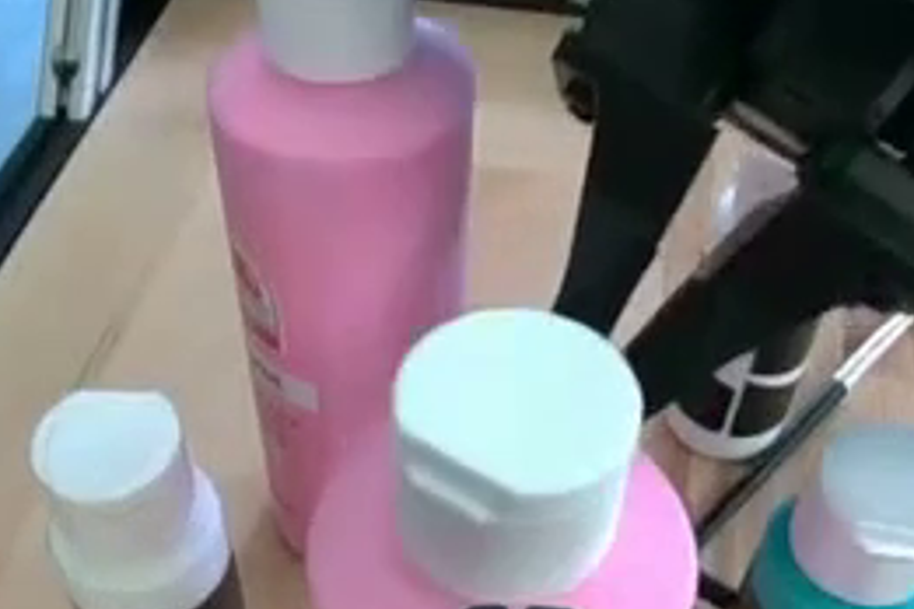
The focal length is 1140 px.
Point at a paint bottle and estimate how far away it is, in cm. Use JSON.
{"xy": [134, 537], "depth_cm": 20.6}
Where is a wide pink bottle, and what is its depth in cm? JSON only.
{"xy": [344, 82], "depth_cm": 19.7}
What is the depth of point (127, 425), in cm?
20.4
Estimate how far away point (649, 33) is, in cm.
17.6
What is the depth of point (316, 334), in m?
0.23
